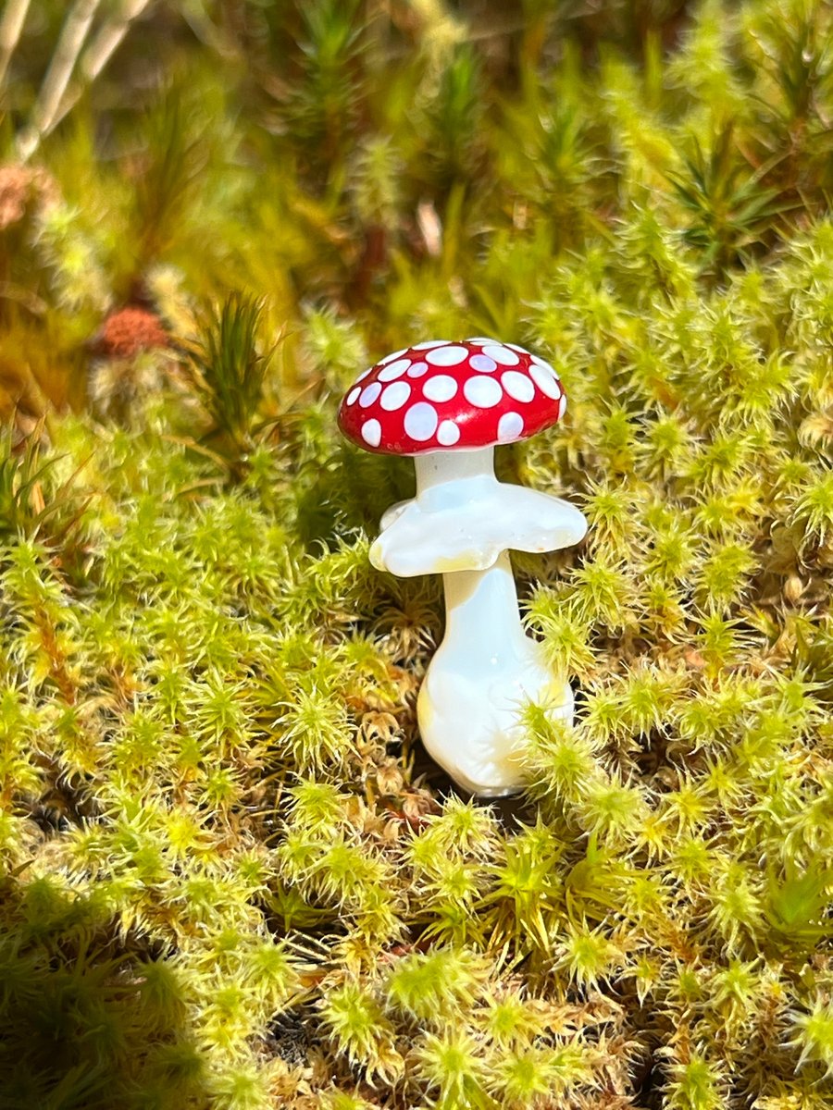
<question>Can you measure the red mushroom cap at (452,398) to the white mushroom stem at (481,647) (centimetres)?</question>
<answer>2.4 cm</answer>
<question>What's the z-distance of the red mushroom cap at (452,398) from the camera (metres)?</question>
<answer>0.125 m</answer>
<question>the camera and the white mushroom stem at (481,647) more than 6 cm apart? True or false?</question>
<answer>True</answer>
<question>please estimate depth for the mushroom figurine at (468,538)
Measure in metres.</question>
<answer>0.129 m</answer>
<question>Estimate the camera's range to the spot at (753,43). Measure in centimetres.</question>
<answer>16.7 cm</answer>
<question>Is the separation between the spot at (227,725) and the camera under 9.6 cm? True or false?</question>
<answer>False</answer>
